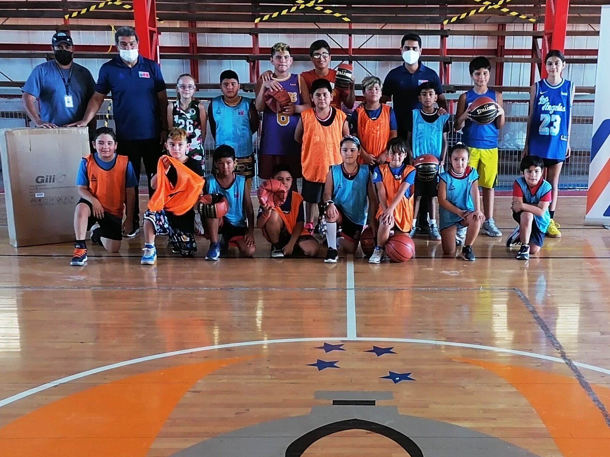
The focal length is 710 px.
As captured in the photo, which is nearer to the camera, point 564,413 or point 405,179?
point 564,413

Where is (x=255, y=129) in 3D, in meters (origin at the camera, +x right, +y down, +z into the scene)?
(-0.42, -0.83, 6.06)

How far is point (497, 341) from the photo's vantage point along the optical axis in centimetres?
392

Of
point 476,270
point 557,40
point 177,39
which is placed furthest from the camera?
point 177,39

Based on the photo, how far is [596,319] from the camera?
4280 mm

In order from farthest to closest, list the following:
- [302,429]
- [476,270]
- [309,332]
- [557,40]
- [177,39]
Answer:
[177,39] → [557,40] → [476,270] → [309,332] → [302,429]

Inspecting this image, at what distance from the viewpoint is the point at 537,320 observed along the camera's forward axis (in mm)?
4259

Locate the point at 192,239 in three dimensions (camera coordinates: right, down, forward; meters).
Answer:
(-0.93, 0.10, 5.89)

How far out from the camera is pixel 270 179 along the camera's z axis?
5831mm

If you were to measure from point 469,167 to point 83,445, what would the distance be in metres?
3.91

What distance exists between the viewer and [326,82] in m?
5.50

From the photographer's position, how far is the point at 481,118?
19.7 ft

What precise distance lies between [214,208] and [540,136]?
295 centimetres

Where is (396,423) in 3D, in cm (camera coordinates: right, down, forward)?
(39, 83, 296)

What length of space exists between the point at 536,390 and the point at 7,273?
13.2 feet

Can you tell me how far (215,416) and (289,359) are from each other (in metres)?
0.72

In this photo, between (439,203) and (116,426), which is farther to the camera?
(439,203)

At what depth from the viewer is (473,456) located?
8.81ft

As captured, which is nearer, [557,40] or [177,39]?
[557,40]

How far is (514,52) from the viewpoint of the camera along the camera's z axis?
45.5ft

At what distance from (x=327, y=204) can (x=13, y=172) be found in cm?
273

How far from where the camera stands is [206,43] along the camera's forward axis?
46.3ft

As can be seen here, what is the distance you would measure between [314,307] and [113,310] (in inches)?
50.7
